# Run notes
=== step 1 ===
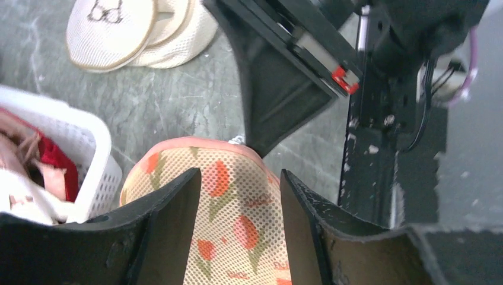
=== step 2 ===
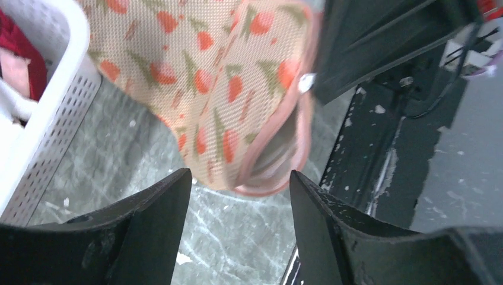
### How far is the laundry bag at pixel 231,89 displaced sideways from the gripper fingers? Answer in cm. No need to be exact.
1 to the left

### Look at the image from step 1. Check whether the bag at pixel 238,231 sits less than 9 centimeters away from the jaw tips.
Yes

